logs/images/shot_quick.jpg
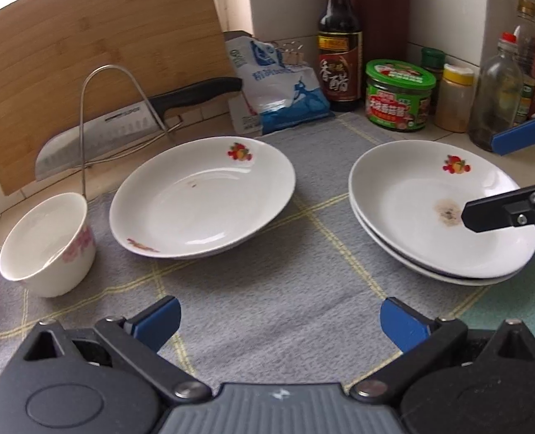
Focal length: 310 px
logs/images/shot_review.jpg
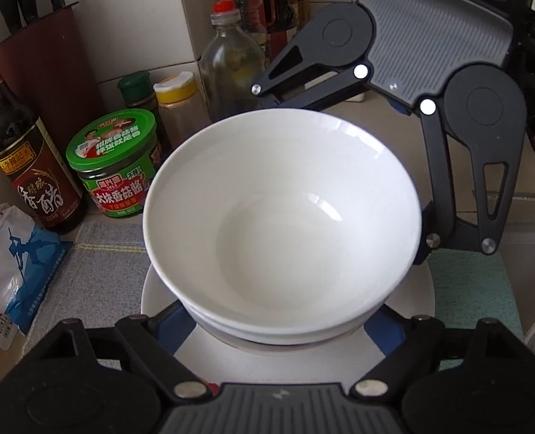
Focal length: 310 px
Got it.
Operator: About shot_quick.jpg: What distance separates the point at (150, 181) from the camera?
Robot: 12.8 inches
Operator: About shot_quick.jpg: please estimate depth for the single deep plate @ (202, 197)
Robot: 12.6 inches
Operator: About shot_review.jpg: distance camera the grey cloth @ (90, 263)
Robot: 10.6 inches
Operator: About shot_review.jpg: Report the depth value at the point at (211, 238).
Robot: 5.8 inches
